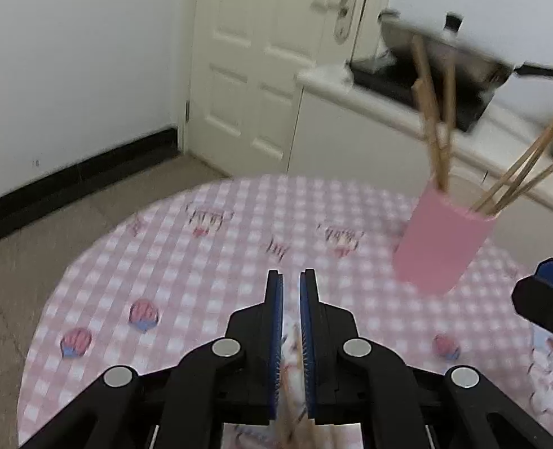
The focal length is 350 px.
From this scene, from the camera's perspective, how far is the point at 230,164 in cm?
162.6

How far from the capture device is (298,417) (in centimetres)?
22.5

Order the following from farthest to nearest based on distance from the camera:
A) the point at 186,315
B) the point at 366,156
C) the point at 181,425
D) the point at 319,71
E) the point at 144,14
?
the point at 144,14 > the point at 319,71 > the point at 366,156 > the point at 186,315 > the point at 181,425

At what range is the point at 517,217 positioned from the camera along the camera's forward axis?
1.532 feet

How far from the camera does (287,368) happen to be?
25.7 centimetres

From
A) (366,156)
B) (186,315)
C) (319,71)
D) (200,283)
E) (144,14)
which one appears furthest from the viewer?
(144,14)

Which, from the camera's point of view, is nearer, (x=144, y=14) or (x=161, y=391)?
(x=161, y=391)

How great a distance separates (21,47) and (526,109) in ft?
5.518

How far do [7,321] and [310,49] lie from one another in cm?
139.2

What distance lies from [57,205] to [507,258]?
157.1cm

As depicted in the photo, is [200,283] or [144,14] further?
[144,14]

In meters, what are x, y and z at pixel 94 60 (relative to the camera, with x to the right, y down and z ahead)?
(-0.765, -0.660, 1.190)

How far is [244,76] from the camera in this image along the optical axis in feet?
4.343

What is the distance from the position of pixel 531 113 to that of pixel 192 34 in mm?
1394

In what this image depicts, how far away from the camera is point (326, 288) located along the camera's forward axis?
1.067 ft

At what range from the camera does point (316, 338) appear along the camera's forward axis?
0.083m

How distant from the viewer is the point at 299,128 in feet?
2.196

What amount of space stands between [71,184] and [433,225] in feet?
5.134

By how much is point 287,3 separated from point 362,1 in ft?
0.964

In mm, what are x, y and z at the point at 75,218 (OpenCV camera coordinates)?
(-841, -10, 1292)

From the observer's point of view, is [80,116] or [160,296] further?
[80,116]

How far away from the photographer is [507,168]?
0.454 m

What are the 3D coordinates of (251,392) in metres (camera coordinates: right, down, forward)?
(-0.006, 0.038, 0.071)
